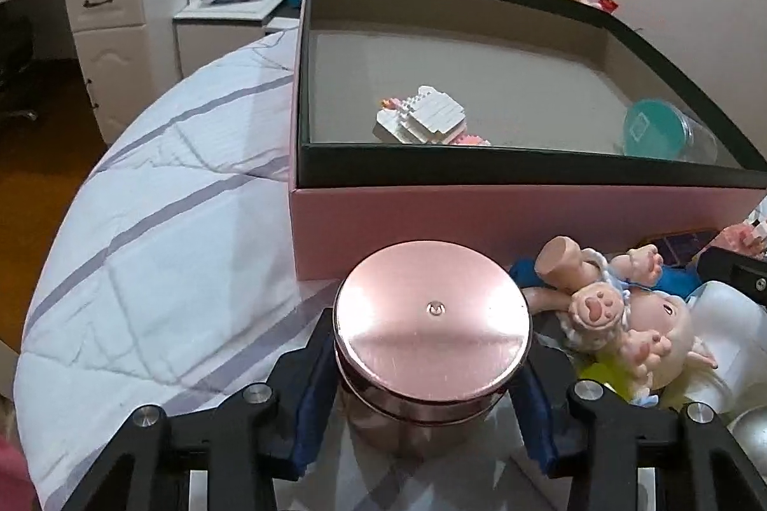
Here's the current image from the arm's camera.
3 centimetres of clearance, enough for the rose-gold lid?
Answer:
No.
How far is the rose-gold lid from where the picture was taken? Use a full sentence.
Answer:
The camera's distance to the rose-gold lid comes out to 8.5 centimetres.
